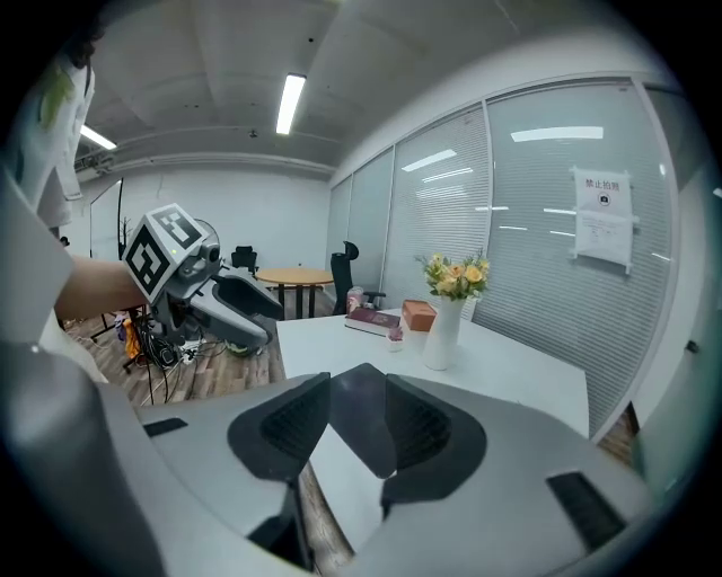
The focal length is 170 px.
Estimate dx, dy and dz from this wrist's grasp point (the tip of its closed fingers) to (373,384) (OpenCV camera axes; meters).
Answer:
(0.047, 0.197, 0.307)

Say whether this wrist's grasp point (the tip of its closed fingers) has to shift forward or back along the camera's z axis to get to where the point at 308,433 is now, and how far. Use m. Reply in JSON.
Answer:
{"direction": "back", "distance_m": 0.030}

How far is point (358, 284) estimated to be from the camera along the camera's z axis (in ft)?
8.194

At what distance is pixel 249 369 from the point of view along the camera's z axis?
4.299ft

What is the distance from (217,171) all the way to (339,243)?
3.093m

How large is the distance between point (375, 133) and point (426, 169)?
4.420 feet

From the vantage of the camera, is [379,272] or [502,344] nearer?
[502,344]

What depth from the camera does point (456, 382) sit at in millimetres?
424

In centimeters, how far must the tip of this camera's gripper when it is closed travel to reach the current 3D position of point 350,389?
34.4

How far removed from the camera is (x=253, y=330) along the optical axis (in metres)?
0.159

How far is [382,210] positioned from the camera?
1937 millimetres

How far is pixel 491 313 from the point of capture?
96.3 centimetres

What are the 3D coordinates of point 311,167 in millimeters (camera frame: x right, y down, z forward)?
(-969, -2551, 3014)

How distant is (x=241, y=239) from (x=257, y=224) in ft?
1.478

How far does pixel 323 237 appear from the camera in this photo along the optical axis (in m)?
3.757

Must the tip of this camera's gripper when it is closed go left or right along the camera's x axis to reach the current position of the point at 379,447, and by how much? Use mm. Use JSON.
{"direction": "right", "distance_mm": 45}

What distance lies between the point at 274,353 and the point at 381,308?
50.75 inches

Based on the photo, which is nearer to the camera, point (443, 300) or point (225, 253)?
point (443, 300)

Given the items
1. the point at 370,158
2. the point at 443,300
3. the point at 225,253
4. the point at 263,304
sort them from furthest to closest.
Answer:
the point at 225,253
the point at 370,158
the point at 443,300
the point at 263,304

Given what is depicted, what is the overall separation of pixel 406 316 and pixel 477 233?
79.9 centimetres

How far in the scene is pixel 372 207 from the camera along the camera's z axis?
6.967ft

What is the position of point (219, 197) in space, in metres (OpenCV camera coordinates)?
(-2.856, -1.900, 2.656)

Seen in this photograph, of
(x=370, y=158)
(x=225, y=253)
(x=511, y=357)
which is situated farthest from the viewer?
(x=225, y=253)

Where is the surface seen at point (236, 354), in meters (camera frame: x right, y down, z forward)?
(-1.231, 0.648, 1.439)

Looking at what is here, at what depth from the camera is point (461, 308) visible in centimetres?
44.5

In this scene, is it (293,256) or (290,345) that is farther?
(293,256)

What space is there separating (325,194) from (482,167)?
134.26 inches
